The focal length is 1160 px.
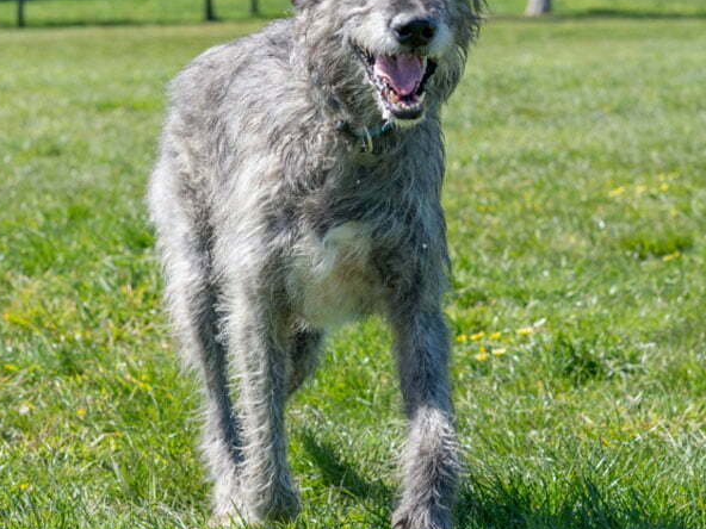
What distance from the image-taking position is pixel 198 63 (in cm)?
521

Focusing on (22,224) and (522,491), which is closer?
(522,491)

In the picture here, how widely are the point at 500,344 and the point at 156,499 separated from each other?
6.82 feet

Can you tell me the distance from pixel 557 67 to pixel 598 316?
13.9m

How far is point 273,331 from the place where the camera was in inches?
166

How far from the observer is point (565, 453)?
14.3ft

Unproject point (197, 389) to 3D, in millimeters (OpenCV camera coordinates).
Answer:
(-663, 531, 4990)

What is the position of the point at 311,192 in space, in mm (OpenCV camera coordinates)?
(-138, -243, 3907)

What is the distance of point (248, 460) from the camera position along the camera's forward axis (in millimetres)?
4082

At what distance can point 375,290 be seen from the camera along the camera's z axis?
4.00 meters

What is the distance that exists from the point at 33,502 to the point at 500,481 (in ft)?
5.38

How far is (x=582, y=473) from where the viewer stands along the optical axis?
13.5ft

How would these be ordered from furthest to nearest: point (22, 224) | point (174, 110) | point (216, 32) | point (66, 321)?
point (216, 32), point (22, 224), point (66, 321), point (174, 110)

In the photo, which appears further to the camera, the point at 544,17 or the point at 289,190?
the point at 544,17

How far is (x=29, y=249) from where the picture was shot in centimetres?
741

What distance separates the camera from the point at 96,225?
7.97 meters

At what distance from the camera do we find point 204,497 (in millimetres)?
4425

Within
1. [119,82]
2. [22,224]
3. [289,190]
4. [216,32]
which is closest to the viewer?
[289,190]

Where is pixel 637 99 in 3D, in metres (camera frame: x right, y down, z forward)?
(3.69, -2.14, 14.93)

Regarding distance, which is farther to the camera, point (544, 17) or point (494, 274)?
point (544, 17)

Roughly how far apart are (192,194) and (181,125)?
0.35m

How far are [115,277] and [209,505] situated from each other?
2806 mm

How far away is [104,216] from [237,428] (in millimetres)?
4058
